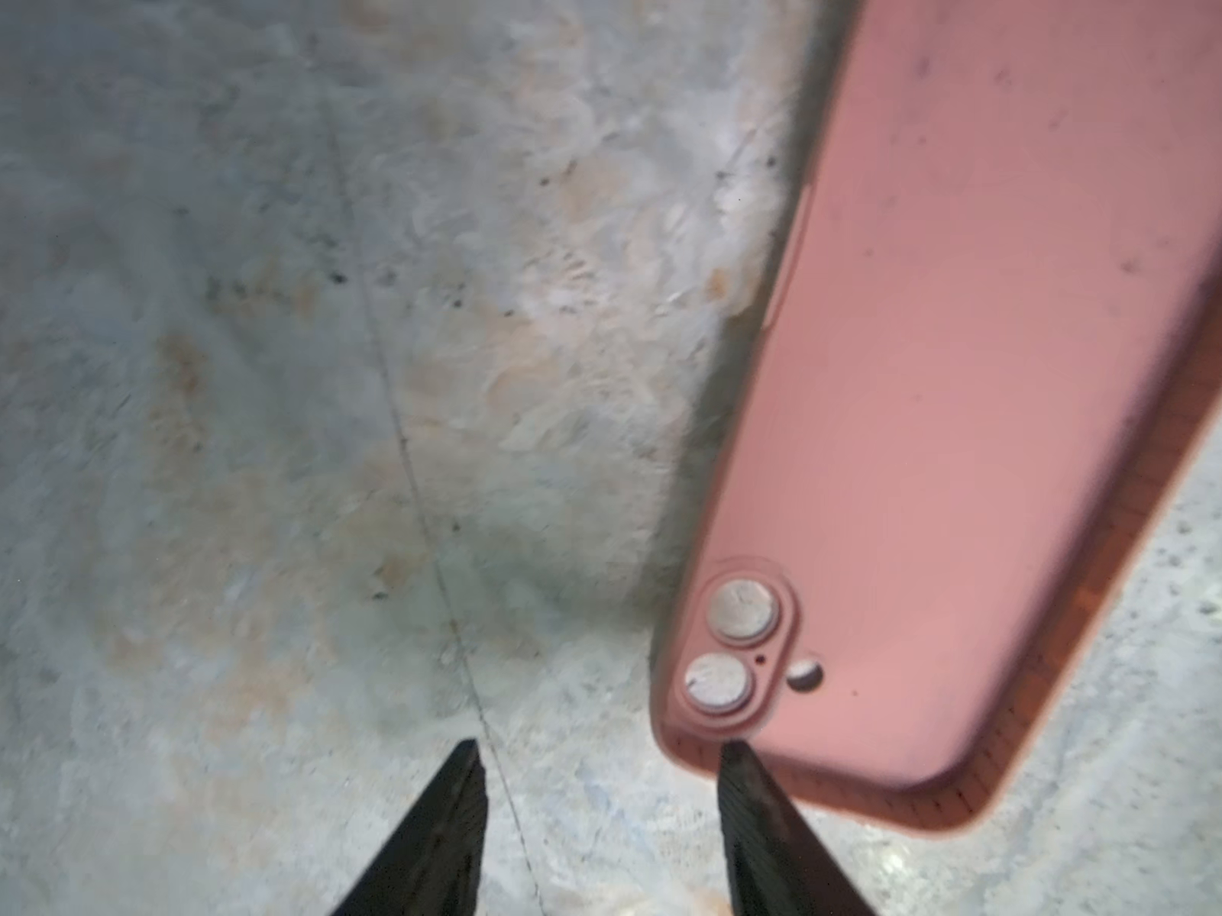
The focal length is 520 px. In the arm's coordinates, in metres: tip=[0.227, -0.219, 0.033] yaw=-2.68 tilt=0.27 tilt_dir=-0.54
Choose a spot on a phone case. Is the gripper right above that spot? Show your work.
Phone case: at (1068, 192)
Going straight down, the gripper lands at: (609, 675)
Gap right in the image ≈ 0.078 m
Gap up in the image ≈ 0.093 m
Image right, in the arm's axes = (cos(yaw), sin(yaw)) = (cos(-2.68), sin(-2.68)) = (-0.895, -0.445)
Image up, in the arm's axes = (-sin(yaw), cos(yaw)) = (0.445, -0.895)
Move = gap right · image right + gap up · image up = 0.078 · (-0.895, -0.445) + 0.093 · (0.445, -0.895) = (-0.028, -0.118) m
Target = tip + move = (0.227, -0.219) + (-0.028, -0.118) = (0.199, -0.337) m
Distance to move = √((-0.028)² + (-0.118)²) = 0.121 m
Lined up (within 0.02 m)? 0.121 ≥ 0.02, so no
